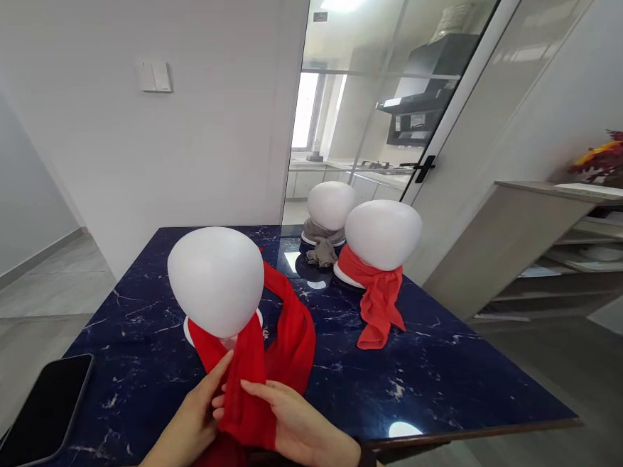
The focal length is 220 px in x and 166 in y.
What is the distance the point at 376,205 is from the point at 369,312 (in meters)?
0.330

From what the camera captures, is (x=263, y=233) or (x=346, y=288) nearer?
(x=346, y=288)

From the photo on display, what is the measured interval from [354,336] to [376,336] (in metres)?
0.041

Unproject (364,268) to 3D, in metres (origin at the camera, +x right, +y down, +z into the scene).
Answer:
(0.122, 0.115, 0.600)

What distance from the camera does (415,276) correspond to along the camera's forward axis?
1.609 m

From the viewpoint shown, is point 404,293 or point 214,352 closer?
point 214,352

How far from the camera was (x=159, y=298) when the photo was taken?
1.540ft

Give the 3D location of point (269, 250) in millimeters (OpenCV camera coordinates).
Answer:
(-145, 77, 746)

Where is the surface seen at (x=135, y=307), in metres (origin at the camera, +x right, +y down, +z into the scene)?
(-0.404, 0.232, 0.430)

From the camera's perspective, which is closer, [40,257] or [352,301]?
[352,301]

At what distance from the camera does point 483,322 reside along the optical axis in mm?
1538

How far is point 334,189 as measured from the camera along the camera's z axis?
2.428 ft

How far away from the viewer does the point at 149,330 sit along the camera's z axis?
0.391 meters

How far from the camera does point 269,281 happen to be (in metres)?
0.580

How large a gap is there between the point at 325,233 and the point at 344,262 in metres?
0.187

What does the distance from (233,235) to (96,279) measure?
1.895 meters

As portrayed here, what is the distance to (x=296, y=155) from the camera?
3.134 meters

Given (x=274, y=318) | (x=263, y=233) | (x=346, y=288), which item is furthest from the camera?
(x=263, y=233)

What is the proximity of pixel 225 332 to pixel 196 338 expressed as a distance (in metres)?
0.094

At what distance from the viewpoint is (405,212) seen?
57.2 cm

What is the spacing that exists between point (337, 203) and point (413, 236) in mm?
261

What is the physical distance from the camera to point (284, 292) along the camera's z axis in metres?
0.550

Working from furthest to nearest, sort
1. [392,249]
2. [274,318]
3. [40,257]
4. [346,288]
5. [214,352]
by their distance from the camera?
[40,257] → [346,288] → [392,249] → [274,318] → [214,352]
